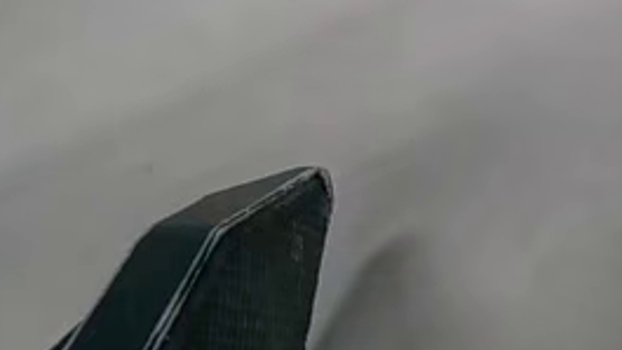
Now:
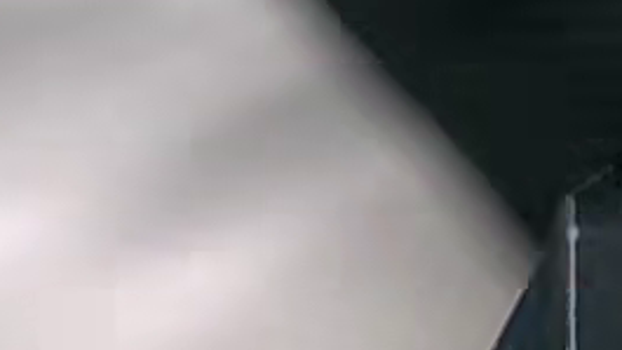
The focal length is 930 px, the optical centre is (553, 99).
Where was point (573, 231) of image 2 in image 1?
on the gripper
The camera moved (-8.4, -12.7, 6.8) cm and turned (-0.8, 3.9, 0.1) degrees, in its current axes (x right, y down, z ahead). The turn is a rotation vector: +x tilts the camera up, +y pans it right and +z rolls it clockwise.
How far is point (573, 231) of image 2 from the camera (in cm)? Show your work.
In image 1: it moves with the camera, so can't triangulate
Depth by eye ≈ 8.0 cm
